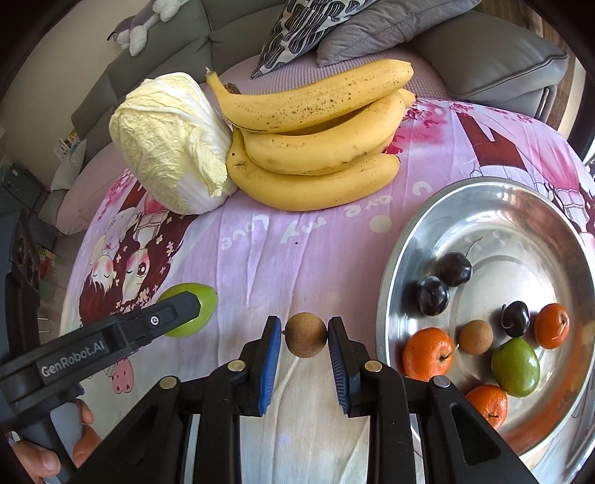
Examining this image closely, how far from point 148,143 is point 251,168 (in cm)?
10.1

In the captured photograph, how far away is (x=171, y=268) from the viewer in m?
0.242

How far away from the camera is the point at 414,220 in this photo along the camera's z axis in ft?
0.480

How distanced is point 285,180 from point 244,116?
0.071 metres

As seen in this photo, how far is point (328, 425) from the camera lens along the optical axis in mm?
138

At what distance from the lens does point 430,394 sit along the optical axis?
62 mm

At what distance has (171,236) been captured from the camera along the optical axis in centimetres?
26.4

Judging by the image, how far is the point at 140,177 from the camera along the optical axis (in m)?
0.167

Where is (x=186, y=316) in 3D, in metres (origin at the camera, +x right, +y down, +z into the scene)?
(-0.070, 0.033, 0.125)

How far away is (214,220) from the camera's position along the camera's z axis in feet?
0.817

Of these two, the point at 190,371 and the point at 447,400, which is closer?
the point at 447,400

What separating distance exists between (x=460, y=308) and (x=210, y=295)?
191mm

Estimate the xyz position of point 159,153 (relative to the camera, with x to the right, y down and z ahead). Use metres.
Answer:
(-0.116, -0.089, 0.144)

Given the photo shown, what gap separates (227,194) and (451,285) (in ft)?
0.794

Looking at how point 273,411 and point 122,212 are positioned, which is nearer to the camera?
point 273,411

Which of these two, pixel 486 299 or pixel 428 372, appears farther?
pixel 486 299

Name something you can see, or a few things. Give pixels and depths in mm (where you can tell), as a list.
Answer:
- brown fruit (306, 334): 118 mm
- bananas (315, 149): 170 mm
- cushions (494, 56)
- cabbage (170, 142): 142 mm
- tray (479, 197): 144 mm

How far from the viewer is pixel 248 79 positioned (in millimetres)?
408
